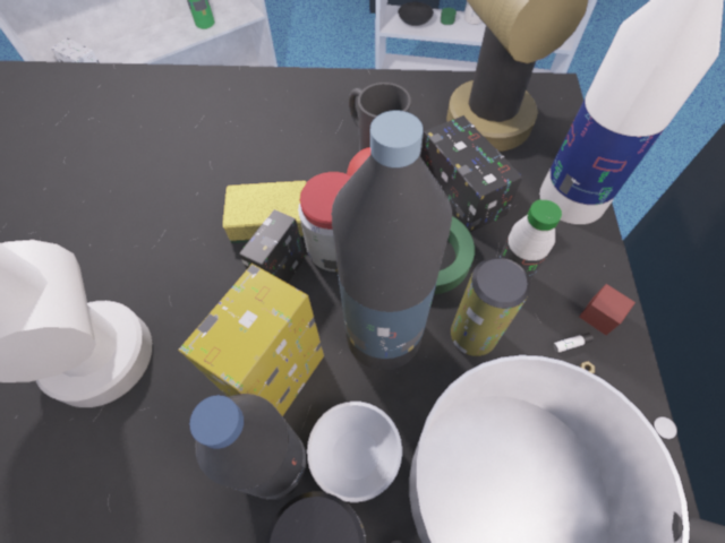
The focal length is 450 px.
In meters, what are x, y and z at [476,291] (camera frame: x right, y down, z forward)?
(0.103, 0.018, 0.409)

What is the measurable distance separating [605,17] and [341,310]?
2.332 m

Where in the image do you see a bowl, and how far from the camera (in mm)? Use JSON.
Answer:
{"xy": [355, 451], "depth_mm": 461}

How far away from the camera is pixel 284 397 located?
461mm

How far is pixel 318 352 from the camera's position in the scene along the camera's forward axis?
0.493 meters

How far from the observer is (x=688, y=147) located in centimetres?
170.6

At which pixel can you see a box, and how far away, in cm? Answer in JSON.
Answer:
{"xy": [469, 172], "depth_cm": 55.1}

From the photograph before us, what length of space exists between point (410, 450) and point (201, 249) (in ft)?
1.186

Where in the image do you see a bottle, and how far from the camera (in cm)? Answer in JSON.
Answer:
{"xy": [248, 446], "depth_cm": 30.4}

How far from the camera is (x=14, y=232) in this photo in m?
0.612

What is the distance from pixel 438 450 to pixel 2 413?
18.53 inches

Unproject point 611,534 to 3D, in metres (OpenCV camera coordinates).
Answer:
(0.230, 0.244, 0.418)

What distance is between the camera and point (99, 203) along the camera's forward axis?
63.6cm

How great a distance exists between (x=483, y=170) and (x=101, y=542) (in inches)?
22.17

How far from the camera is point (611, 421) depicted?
0.404 meters

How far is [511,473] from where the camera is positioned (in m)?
0.449

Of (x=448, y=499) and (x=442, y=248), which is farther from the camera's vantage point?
(x=448, y=499)

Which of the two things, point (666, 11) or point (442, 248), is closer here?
point (442, 248)

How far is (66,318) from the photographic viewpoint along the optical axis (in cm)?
38.3

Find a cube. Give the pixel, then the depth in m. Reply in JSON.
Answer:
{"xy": [606, 310], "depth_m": 0.502}
